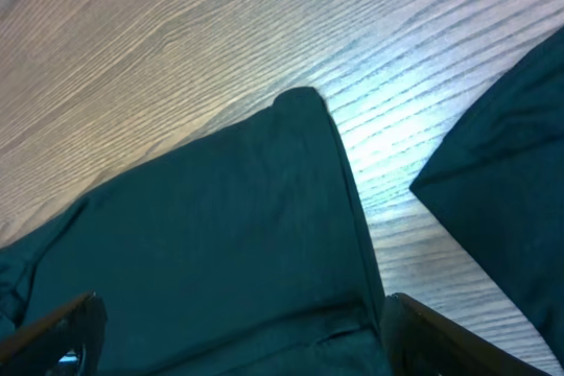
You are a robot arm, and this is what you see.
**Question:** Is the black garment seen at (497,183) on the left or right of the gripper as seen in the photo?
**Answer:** For the black garment seen at (497,183), it's right.

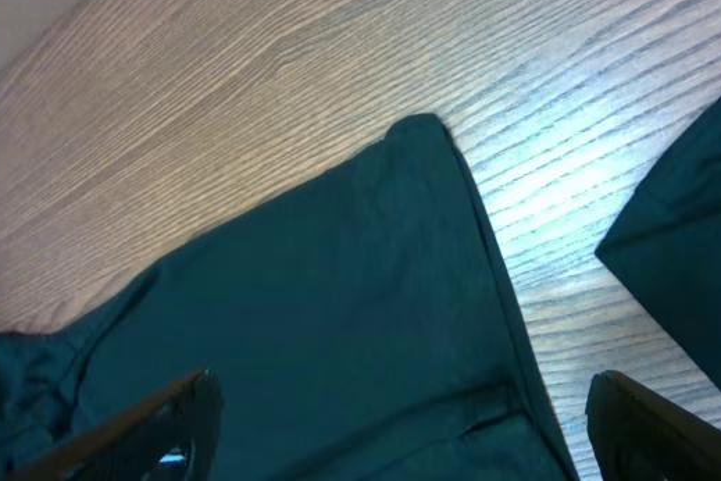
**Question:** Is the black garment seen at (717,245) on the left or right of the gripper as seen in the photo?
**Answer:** For the black garment seen at (717,245), it's right.

